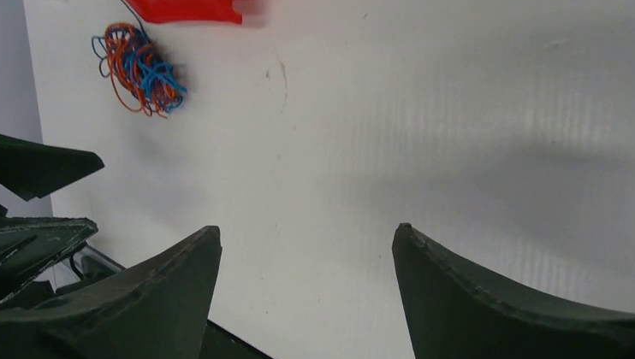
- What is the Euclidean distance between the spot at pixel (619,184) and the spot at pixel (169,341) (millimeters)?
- 175 millimeters.
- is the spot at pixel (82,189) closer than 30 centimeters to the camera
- No.
